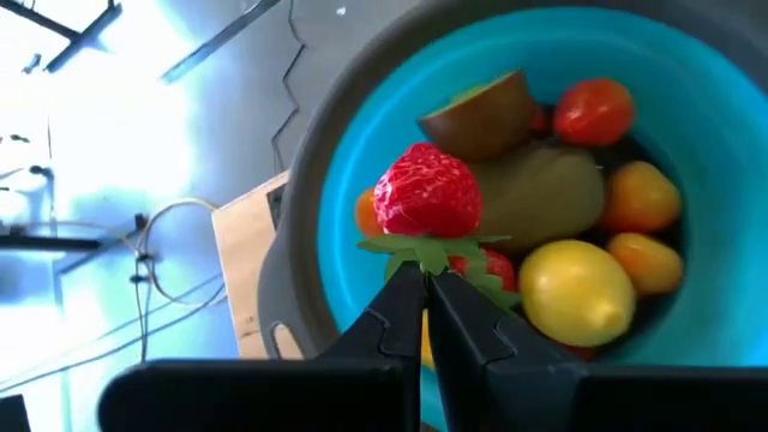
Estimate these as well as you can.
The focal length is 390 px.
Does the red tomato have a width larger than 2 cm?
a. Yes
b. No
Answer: a.
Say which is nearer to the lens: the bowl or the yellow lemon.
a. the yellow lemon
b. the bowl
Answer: a.
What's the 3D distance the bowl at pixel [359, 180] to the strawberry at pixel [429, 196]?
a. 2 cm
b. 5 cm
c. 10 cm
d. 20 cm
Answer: c.
